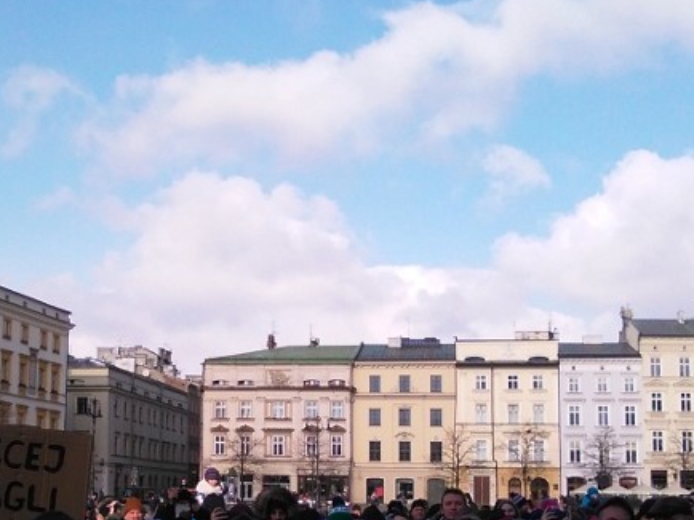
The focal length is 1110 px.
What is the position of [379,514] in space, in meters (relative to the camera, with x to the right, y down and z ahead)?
(0.49, 3.76, 16.21)

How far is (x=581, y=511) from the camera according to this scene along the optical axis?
736 inches

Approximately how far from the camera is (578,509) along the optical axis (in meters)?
20.2

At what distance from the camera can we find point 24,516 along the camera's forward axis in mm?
7255

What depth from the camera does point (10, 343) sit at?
77264 millimetres

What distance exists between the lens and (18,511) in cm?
727

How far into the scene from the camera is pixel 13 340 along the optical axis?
77723 millimetres

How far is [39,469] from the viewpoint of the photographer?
290 inches

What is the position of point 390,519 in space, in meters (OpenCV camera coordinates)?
(0.65, 3.78, 15.99)

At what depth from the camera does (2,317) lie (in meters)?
76.4

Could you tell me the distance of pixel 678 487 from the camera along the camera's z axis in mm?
78982
